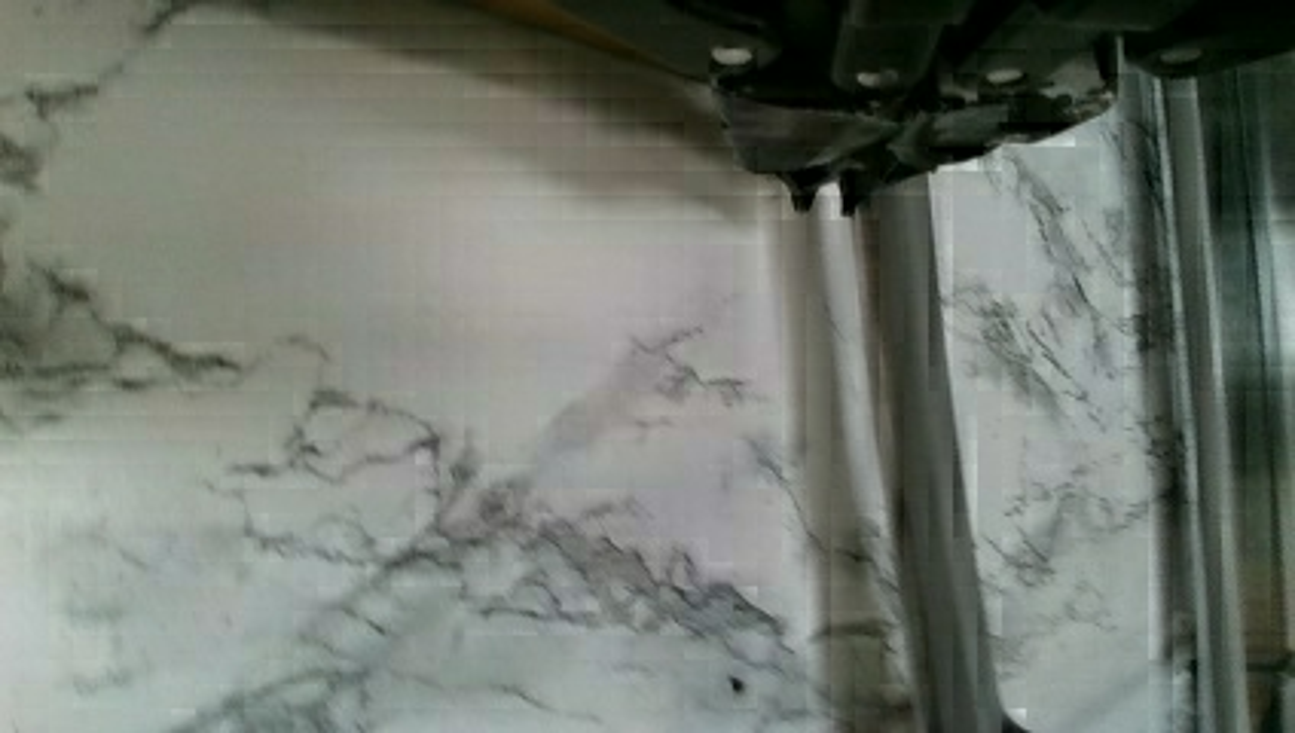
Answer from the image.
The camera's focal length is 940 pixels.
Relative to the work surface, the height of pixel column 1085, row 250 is 0.000 m.
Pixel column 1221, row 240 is 0.026 m above the work surface.
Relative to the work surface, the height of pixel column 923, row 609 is 0.029 m.
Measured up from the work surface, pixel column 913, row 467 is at 0.029 m.
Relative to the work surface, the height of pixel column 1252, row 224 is 0.034 m.
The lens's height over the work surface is 0.152 m.
